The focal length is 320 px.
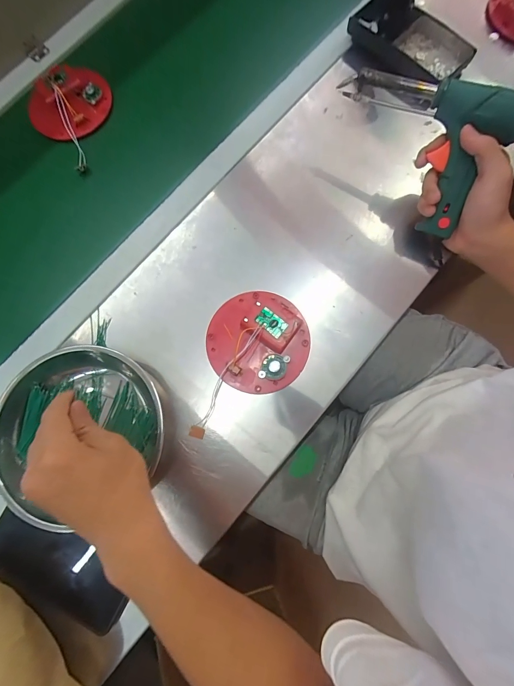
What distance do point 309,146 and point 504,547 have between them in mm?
473

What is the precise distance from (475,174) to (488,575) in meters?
0.36

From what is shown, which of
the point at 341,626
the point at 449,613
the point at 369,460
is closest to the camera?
the point at 449,613

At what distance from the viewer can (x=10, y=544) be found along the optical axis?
360mm

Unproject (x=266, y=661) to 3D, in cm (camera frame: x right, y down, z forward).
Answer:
(0.8, 26.4, 26.7)

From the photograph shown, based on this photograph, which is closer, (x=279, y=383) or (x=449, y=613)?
(x=449, y=613)

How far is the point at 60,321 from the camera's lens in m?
0.41

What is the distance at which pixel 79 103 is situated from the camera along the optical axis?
45.2 cm

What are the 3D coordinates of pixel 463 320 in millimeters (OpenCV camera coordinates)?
(543, -58, 845)

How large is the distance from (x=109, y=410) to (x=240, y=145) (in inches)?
16.43

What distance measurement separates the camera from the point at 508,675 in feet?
0.50

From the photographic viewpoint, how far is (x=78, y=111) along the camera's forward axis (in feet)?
1.48

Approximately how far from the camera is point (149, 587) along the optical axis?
255 millimetres

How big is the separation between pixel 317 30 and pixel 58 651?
1485mm

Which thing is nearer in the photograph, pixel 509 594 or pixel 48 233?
pixel 509 594

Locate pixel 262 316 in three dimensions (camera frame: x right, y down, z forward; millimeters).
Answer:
(7, -31, 378)

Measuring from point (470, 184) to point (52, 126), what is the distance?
0.55 m

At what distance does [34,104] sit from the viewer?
459mm

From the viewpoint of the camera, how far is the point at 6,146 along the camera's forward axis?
0.52 m

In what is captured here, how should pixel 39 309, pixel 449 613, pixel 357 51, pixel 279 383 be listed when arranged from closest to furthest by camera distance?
pixel 449 613 < pixel 279 383 < pixel 357 51 < pixel 39 309

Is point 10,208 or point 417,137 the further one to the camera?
point 10,208

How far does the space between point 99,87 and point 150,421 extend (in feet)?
1.58

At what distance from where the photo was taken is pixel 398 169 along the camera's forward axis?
44.4cm
